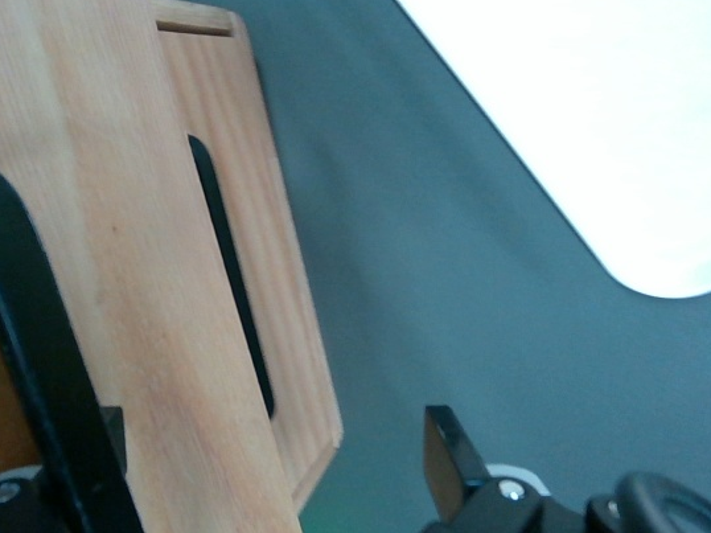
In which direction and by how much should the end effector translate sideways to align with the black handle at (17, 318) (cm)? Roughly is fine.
Around 4cm left.
